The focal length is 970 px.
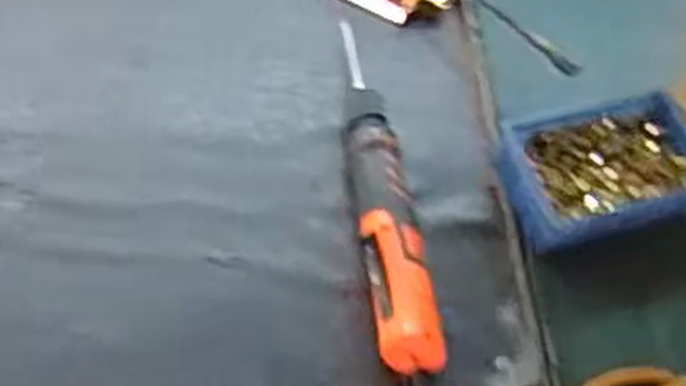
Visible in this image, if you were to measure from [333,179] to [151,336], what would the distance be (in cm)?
19.4

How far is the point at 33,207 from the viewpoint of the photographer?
2.401 feet

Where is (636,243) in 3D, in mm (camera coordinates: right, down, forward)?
(231, 40, 792)

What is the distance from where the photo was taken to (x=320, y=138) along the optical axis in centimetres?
78.7

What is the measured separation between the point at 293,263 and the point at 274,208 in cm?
5.7

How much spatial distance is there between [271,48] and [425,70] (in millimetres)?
131

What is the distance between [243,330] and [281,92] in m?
0.215

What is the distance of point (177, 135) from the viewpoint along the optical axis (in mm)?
777

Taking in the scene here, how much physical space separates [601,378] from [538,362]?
0.141ft

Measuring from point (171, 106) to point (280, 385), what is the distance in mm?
255

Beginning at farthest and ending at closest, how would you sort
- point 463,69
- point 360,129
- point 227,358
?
1. point 463,69
2. point 360,129
3. point 227,358

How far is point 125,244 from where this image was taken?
28.49 inches

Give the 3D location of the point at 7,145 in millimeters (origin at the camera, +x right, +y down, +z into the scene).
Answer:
(-267, -38, 755)

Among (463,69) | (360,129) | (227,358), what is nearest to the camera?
(227,358)

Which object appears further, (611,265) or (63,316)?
(611,265)

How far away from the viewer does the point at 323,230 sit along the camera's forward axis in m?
0.747

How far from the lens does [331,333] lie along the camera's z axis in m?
0.693

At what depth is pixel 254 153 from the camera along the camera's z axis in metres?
0.781

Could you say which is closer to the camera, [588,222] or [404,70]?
[588,222]

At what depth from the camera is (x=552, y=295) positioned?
730mm

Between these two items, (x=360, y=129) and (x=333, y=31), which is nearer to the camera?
(x=360, y=129)

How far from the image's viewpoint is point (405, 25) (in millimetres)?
852

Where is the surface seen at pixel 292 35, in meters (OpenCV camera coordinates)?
(-0.043, -0.135, 0.832)
